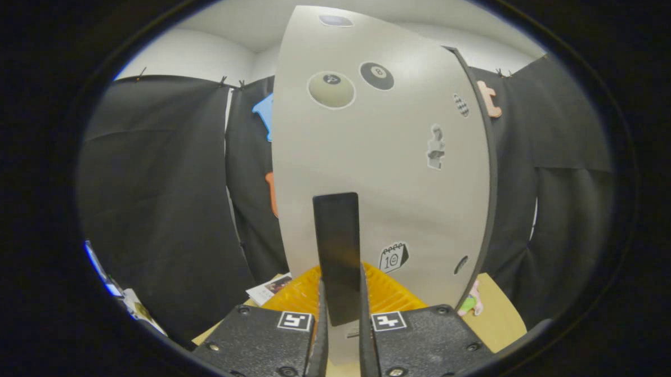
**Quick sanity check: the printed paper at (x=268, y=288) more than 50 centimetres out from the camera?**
Yes

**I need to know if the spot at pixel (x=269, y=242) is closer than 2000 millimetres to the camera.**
Yes

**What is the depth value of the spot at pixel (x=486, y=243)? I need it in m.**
It's roughly 0.262 metres from the lens.

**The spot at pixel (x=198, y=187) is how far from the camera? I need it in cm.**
It's 75.6 centimetres away.

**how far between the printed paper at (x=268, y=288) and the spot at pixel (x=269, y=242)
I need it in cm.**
About 35.3 centimetres, straight-line.

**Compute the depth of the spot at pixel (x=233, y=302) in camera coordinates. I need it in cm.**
Estimated at 77.5 centimetres.

